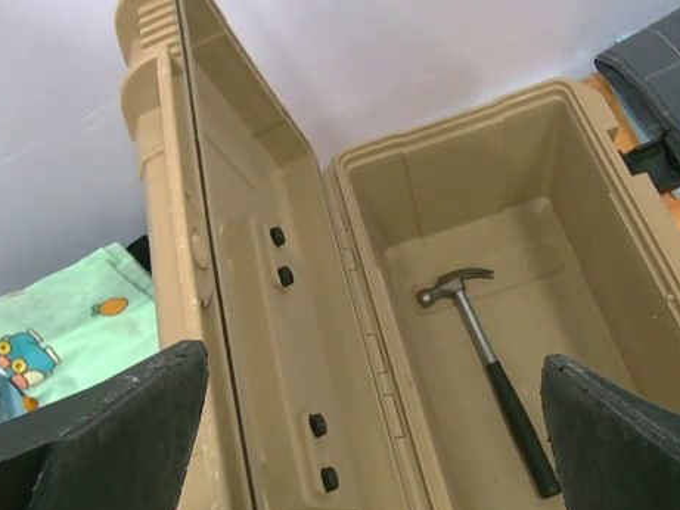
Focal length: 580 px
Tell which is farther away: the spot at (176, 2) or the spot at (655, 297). the spot at (655, 297)
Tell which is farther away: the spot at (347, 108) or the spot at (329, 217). the spot at (347, 108)
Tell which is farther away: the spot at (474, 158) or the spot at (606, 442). the spot at (474, 158)
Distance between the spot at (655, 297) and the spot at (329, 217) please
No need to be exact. approx. 10 inches
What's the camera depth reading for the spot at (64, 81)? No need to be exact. approx. 20 inches
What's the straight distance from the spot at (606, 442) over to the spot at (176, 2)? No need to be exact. approx. 12 inches
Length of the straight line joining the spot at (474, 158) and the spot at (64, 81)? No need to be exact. approx. 14 inches
